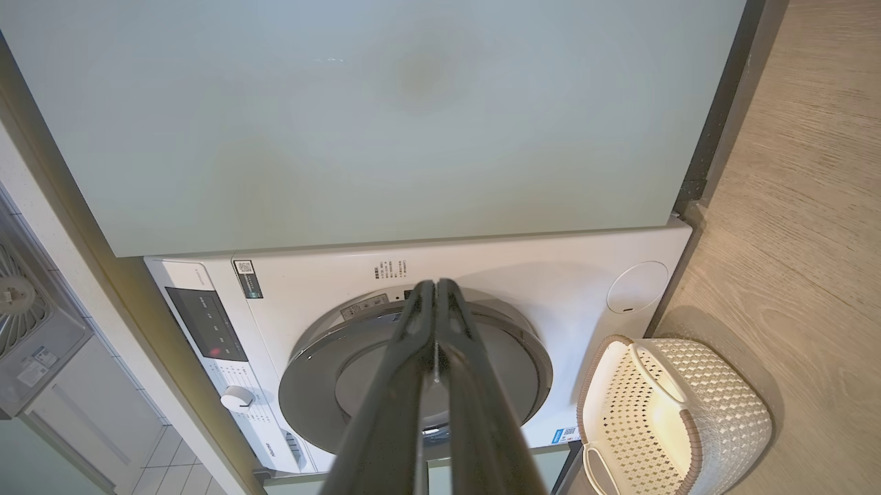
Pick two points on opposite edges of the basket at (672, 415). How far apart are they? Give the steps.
Real size: about 31.4 cm
Edge pixels: (577, 415), (769, 415)
Apparent size = 769 - 577 = 192 px
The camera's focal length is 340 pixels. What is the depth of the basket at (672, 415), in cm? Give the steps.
Depth = focal length * real size / apparent size = 340 * 31.4 / 192 = 55.6 cm
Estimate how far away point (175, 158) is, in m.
0.365
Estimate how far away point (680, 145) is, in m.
0.432
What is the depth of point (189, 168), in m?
0.373
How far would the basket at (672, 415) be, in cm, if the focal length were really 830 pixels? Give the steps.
Depth = focal length * real size / apparent size = 830 * 31.4 / 192 = 135.7 cm
